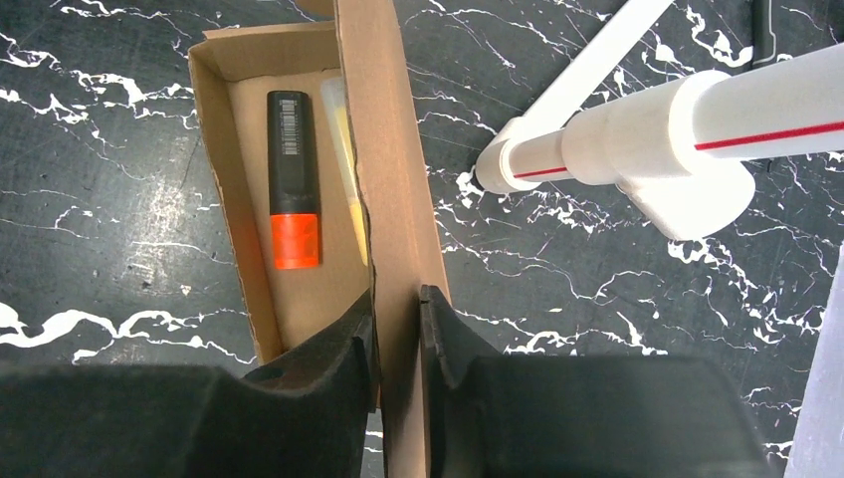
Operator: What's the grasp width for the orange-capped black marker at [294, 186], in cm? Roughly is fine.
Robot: 3 cm
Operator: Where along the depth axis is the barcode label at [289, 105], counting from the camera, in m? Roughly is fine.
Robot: 0.25 m
